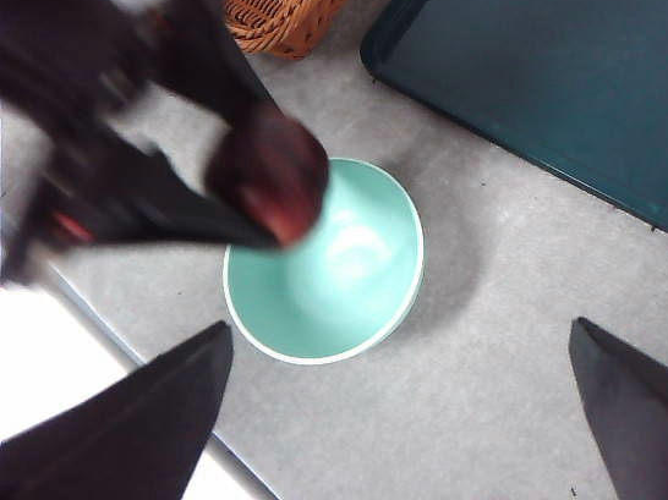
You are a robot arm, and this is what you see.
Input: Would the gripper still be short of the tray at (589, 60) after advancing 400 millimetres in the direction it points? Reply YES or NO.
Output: NO
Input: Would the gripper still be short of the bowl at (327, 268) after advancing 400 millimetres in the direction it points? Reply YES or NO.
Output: NO
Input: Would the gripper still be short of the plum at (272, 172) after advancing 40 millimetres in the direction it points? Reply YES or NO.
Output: YES
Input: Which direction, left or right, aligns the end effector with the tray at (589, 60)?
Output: In the photo, the tray at (589, 60) is found to the right of the gripper.
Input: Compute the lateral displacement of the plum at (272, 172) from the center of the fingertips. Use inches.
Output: The side offset from the fingertips to the plum at (272, 172) works out to 2.1 inches left.
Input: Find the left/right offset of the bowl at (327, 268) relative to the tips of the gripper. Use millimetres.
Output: The left-right offset of the bowl at (327, 268) with respect to the end effector is 50 millimetres left.
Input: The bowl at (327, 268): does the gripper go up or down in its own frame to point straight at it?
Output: For pointing at the bowl at (327, 268), the required vertical shift in the gripper frame is down.
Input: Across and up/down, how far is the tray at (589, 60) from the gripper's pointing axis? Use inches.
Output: In the gripper's frame, pointing the fingers straight at the tray at (589, 60) calls for a shift of 4.9 inches right and 1.1 inches up.
